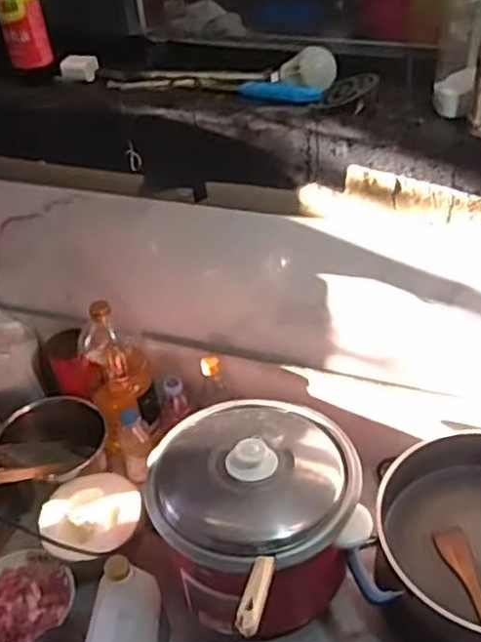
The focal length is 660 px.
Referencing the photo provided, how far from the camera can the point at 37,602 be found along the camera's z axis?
1.01 meters

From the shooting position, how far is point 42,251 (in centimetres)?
126.9

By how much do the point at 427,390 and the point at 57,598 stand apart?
689mm

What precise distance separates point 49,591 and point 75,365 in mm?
406

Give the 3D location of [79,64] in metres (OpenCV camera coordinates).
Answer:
(-0.246, -0.389, 1.072)

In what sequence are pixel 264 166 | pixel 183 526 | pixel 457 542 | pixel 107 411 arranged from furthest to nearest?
pixel 107 411
pixel 264 166
pixel 457 542
pixel 183 526

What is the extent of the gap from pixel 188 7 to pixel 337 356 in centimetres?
58.2

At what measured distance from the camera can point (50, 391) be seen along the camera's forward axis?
137.6 centimetres

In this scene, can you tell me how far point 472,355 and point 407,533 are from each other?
29.6 cm

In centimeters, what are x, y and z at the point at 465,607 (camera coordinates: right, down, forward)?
(33.1, 42.1, 91.9)

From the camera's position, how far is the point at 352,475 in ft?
2.99

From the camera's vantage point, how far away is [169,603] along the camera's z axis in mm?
1055

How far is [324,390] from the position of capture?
1138 mm

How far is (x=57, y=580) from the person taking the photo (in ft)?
3.44

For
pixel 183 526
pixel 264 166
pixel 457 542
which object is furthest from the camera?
pixel 264 166

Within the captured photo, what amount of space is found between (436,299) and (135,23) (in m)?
0.62

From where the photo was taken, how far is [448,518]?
1021 mm

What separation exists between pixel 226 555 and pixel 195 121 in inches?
23.79

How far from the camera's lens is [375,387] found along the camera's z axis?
110.9 cm

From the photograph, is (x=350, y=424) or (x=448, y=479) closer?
(x=448, y=479)

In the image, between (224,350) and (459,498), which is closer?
(459,498)

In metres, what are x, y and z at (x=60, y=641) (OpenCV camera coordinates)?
(-0.269, 0.481, 0.956)
